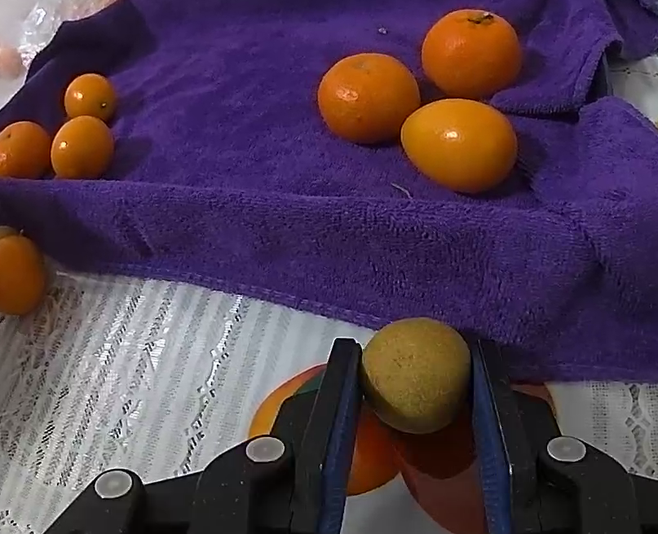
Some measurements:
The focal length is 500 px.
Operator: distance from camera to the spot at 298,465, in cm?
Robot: ~8.1 centimetres.
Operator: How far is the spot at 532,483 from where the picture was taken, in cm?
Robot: ~7.0 centimetres.
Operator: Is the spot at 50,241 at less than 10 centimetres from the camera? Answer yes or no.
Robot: No.
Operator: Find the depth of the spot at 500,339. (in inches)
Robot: ~4.8 inches.
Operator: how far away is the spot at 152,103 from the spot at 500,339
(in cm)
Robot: ~23.0 centimetres.
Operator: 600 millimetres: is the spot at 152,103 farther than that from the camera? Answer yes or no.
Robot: No.
